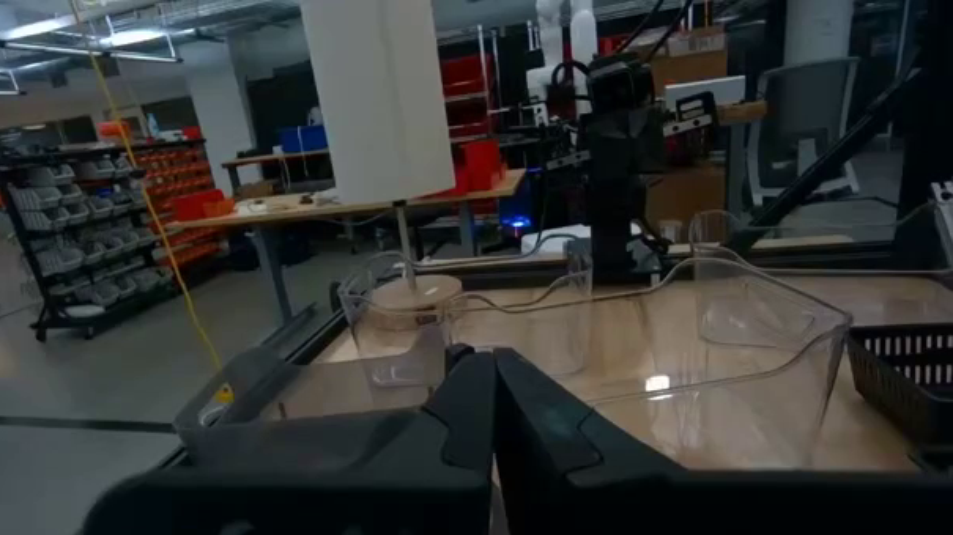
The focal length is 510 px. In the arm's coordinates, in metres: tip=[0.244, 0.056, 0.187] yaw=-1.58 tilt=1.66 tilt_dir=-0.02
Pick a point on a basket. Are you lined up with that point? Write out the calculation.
Basket: at (901, 353)
Where the gripper would land if lowered vertically: below the picture
Offset right in the picture ~ 0.322 m
Offset up in the picture ~ 0.268 m
Picture right, in the arm's axes = (cos(yaw), sin(yaw)) = (cos(-1.58), sin(-1.58)) = (-0.009, -1.000)
Picture up, in the arm's axes = (-sin(yaw), cos(yaw)) = (1.000, -0.009)
Move = offset right * picture right + offset up * picture up = 0.322 * (-0.009, -1.000) + 0.268 * (1.000, -0.009) = (0.265, -0.324) m
New position = tip + move = (0.244, 0.056) + (0.265, -0.324) = (0.509, -0.268) m
Length of the move = sqrt(0.265**2 + (-0.324)**2) = 0.419 m
Lined up (within 0.02 m)? 0.419 >= 0.02, so no
